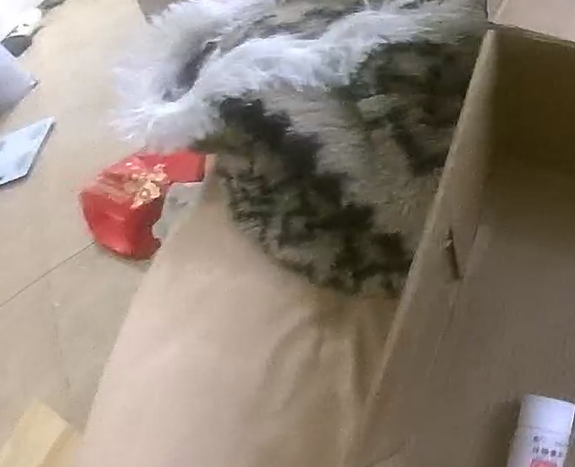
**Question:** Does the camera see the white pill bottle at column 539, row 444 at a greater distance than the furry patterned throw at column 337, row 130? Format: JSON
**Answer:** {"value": false}

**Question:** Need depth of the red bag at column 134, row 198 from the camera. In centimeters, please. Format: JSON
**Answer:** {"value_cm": 99.8}

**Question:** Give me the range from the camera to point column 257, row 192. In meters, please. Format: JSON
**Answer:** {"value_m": 0.324}

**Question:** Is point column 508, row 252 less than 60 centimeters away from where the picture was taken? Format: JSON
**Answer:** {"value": true}

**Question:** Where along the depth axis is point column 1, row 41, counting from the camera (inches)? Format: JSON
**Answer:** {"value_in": 82.8}

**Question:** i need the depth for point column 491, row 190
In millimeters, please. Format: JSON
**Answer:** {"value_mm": 273}

